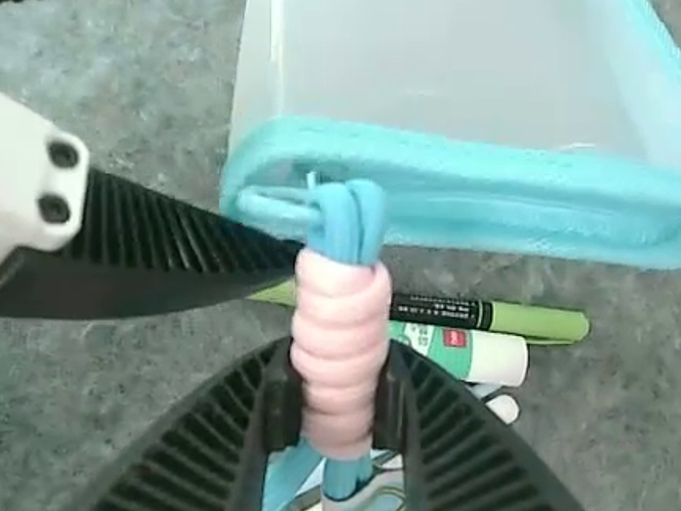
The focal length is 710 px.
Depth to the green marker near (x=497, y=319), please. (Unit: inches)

About 11.2in.

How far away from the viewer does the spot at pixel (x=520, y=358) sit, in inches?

Estimated at 11.0in.

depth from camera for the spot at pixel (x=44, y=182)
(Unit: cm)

Roughly 11.1cm from the viewpoint.

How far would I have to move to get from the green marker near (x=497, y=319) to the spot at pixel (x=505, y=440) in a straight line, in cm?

Looks like 18.6cm.

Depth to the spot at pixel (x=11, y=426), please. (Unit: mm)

It's roughly 277mm from the lens.

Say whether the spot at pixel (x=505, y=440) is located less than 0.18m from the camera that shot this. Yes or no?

yes

